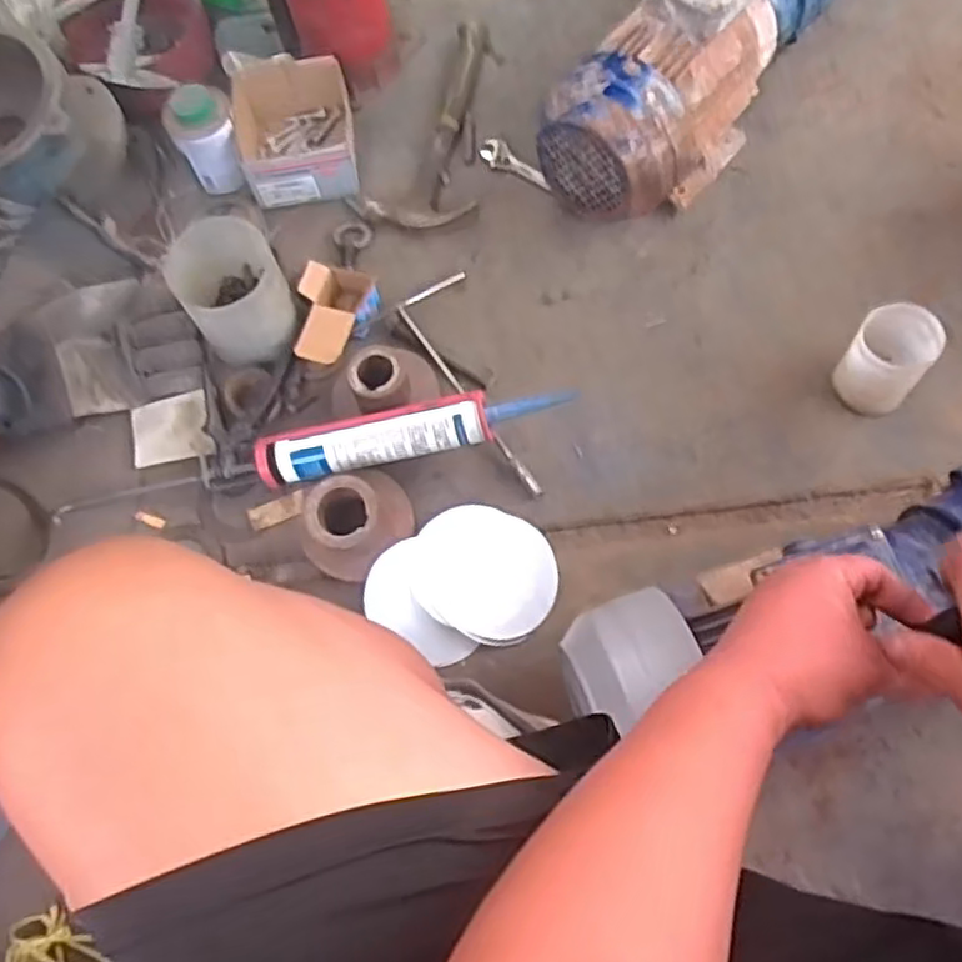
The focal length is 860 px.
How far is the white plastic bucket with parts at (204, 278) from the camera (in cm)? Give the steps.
Edge pixels: (189, 223), (282, 352)
Real span ≈ 17.3 cm
Apparent span = √((282 - 189)² + (352 - 223)²) = 159 px
Depth = focal length × real span / apparent span = 860 × 17.3 / 159 = 93.6 cm
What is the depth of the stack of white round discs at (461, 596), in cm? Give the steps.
Edge pixels: (364, 585), (559, 585)
Real span ≈ 19.5 cm
Apparent span = 559 - 364 = 195 px
Depth = focal length × real span / apparent span = 860 × 19.5 / 195 = 86.0 cm
